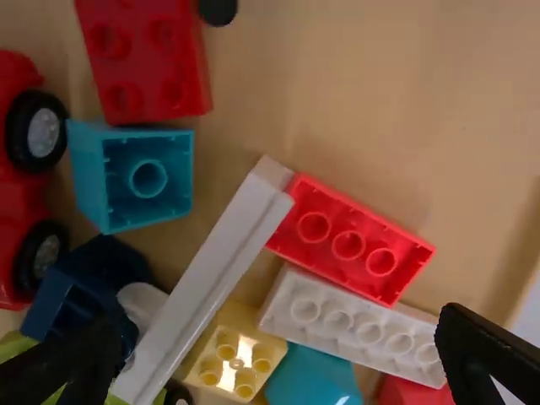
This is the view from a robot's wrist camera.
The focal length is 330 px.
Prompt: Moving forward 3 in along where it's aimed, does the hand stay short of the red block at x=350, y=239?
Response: no

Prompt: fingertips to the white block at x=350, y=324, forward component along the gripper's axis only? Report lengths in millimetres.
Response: roughly 34 mm

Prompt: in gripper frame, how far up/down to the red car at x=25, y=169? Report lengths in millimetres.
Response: up by 36 mm

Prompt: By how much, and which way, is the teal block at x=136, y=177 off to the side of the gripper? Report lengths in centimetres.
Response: left by 4.9 cm

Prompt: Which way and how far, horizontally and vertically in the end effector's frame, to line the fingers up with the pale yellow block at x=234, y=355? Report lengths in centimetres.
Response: left by 1.8 cm, then down by 4.3 cm

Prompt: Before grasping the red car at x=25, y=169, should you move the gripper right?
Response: no

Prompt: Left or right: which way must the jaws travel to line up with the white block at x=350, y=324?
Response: right

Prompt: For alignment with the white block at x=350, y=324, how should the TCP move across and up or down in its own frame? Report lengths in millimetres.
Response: right by 31 mm, then down by 35 mm

